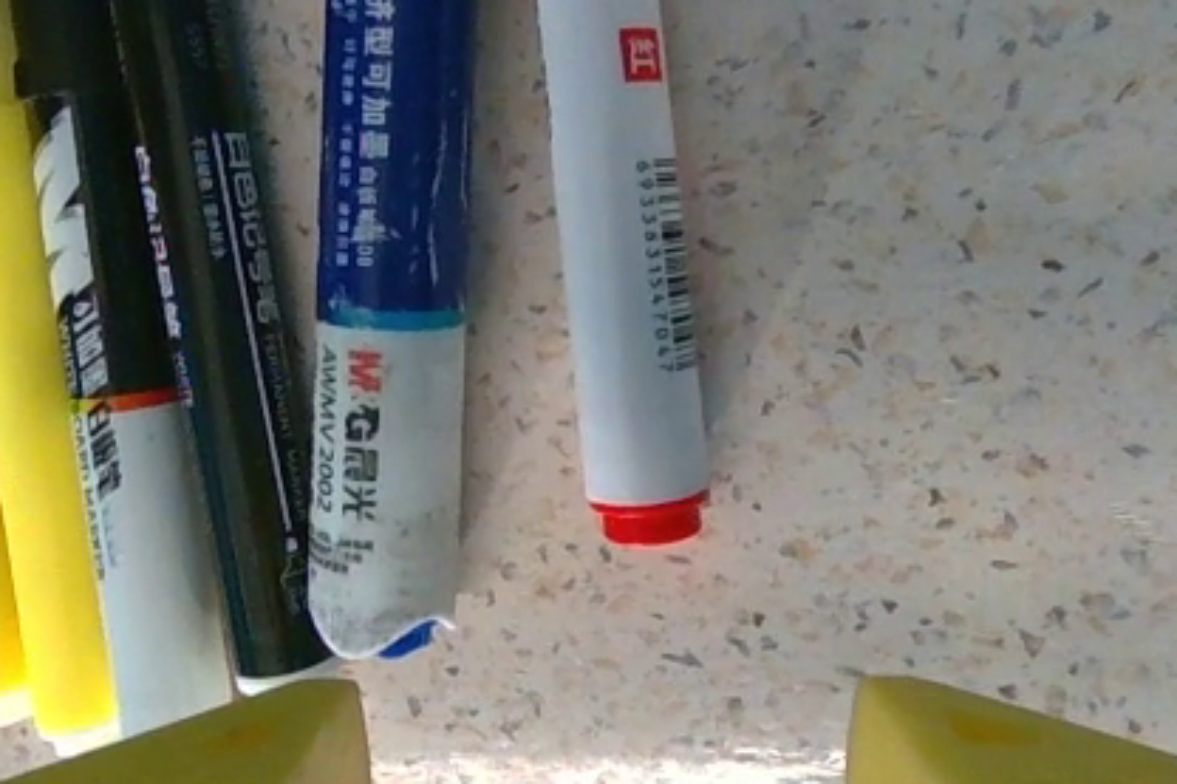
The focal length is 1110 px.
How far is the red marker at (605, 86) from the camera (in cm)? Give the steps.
Real size ≈ 1.4 cm
Edges: (549, 92), (665, 80)
Size in pixels = √((665 − 549)² + (92 − 80)²) = 117 px
Distance from the camera = focal length × real size ÷ size in pixels = 1110 × 1.4 ÷ 117 = 13.3 cm
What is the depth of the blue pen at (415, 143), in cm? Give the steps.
Real size ≈ 1.7 cm
Edges: (323, 142), (468, 145)
Size in pixels = √((468 − 323)² + (145 − 142)²) = 145 px
Distance from the camera = focal length × real size ÷ size in pixels = 1110 × 1.7 ÷ 145 = 13.0 cm
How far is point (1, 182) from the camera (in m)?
0.158
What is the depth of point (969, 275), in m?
0.134
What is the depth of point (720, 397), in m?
0.144
